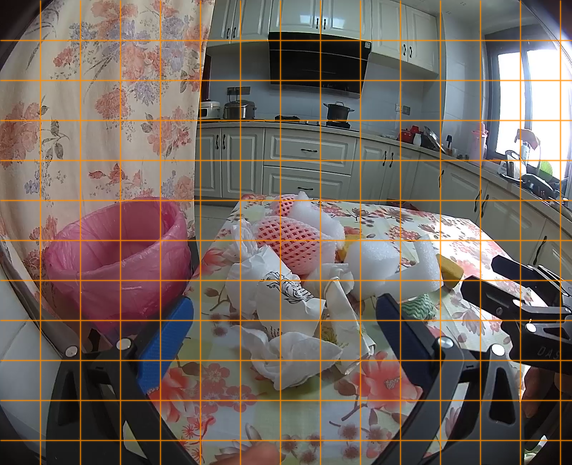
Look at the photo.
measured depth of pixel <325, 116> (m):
1.959
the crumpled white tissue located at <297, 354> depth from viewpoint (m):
0.155
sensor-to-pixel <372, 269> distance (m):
0.250
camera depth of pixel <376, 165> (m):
1.645
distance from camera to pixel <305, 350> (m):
0.155
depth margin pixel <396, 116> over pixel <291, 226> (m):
1.549
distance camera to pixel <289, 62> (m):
1.575
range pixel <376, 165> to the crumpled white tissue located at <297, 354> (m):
1.798
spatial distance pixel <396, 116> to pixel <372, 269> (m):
2.306
